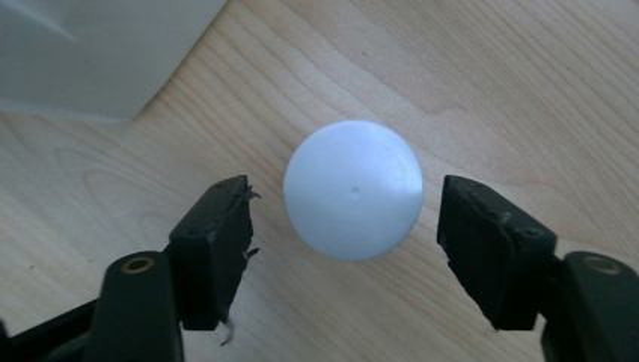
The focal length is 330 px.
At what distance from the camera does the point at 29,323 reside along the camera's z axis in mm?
140

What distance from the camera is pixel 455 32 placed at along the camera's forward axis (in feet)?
0.46

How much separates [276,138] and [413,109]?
60 mm

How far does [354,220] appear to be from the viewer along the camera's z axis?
0.09m

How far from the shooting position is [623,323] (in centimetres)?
5.0

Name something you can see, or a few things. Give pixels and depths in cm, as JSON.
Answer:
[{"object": "white round cap", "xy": [351, 187], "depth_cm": 9.0}]

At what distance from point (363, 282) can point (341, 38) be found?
107 mm

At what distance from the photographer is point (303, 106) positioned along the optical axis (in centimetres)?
13.9

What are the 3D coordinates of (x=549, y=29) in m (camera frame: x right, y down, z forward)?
(0.101, -0.066, 0.142)

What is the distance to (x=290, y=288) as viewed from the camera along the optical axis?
5.73 inches

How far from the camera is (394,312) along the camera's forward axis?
0.488ft

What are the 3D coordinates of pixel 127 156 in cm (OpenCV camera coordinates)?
(-8.1, -1.0, 13.7)

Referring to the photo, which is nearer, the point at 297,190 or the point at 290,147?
the point at 297,190

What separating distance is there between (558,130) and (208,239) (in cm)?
15.6

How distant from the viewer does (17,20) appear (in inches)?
2.76

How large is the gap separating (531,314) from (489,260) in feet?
0.04
